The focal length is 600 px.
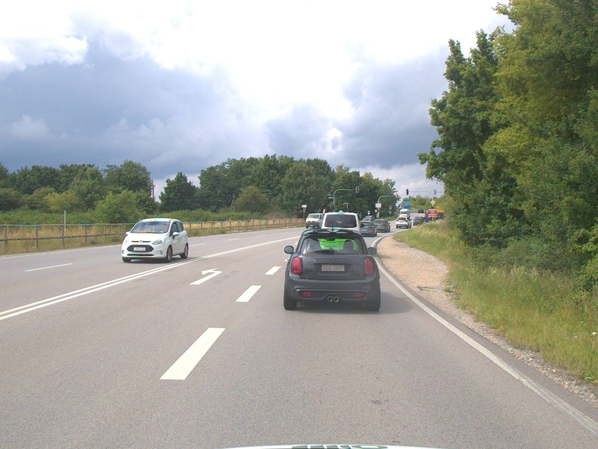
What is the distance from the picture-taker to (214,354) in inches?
280

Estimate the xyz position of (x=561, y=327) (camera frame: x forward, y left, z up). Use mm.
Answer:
(8200, -3580, -1339)

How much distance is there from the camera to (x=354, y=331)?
8.72 meters

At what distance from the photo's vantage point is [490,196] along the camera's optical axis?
23320mm

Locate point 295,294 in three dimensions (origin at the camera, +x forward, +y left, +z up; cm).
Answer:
(1012, 6, -112)

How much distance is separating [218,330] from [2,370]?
10.1ft

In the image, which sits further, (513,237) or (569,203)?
(513,237)

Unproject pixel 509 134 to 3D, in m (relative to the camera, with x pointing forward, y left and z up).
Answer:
(18.98, -6.67, 2.71)

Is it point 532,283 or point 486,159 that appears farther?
point 486,159

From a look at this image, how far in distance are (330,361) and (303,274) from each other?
337 cm

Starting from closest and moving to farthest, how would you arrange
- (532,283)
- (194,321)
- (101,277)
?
(194,321) → (532,283) → (101,277)

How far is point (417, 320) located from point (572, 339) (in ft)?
8.59

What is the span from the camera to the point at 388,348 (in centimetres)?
734

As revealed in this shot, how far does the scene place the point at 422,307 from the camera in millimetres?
11209

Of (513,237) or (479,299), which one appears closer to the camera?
(479,299)

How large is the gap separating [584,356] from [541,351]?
84cm

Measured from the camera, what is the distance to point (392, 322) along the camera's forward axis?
9.54 metres

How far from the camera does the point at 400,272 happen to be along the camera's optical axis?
19.8 metres

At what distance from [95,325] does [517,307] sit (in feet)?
22.3

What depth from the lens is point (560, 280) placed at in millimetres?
11891

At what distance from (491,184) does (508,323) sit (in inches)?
604

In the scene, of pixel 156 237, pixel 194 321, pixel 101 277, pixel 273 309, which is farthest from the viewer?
pixel 156 237

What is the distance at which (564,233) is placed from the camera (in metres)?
12.8
